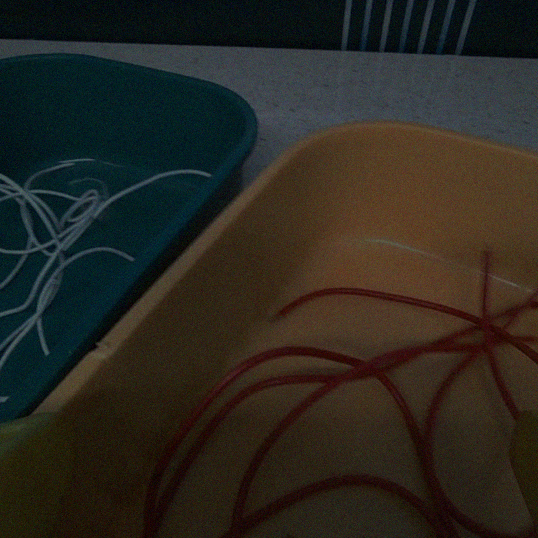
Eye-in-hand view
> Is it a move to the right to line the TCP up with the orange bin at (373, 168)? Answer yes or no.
yes
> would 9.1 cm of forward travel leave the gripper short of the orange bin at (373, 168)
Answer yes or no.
yes
